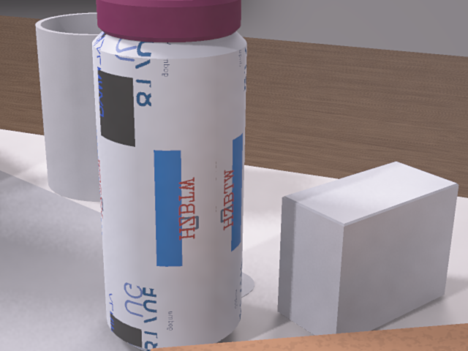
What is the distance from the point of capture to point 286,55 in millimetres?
4523

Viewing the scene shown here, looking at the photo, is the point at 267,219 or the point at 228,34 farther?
the point at 267,219

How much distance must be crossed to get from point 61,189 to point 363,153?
2.514 meters

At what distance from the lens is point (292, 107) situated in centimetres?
351.2

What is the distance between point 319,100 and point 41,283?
130.06 inches

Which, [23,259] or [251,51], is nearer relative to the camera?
[23,259]

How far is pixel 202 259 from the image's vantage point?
308 mm

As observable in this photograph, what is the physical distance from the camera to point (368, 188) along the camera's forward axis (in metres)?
0.350

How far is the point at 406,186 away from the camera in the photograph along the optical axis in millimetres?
352

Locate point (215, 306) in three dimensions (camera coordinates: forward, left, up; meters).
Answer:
(0.320, 0.008, -0.055)

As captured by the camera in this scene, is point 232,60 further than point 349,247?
No

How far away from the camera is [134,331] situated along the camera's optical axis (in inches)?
12.65

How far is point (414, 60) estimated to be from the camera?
446.3 centimetres

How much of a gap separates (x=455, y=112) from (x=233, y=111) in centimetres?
334.2

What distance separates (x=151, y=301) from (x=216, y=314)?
0.029 meters

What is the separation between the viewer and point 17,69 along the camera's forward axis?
4.121m

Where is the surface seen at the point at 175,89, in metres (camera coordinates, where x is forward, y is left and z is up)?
(0.280, 0.021, 0.031)

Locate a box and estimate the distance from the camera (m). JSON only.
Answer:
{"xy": [365, 248], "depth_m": 0.327}
